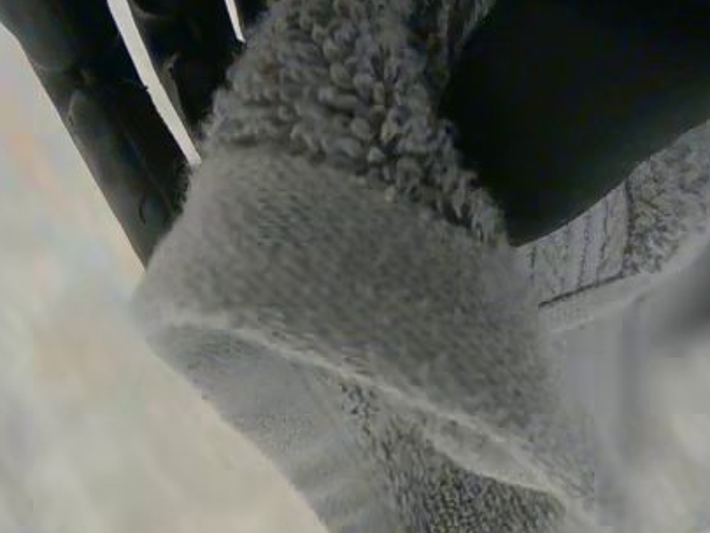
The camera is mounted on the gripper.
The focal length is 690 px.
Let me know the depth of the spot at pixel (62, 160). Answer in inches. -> Approx. 22.9 inches
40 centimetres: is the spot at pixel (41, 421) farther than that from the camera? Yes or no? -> Yes
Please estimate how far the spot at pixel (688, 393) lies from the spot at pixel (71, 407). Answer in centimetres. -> Approx. 54.8 centimetres
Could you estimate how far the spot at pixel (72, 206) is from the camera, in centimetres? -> Approx. 57.6 centimetres
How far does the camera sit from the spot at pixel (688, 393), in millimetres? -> Approx. 636 millimetres
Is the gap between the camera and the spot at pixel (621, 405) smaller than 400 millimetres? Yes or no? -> No
